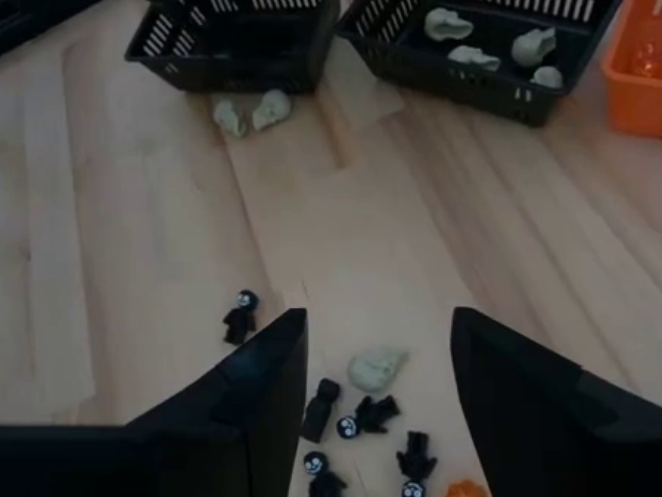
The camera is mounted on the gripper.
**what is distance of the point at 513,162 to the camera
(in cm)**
30.4cm

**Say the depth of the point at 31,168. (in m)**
0.427m

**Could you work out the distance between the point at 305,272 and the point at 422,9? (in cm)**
22.4cm

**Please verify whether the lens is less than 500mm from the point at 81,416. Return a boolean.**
true

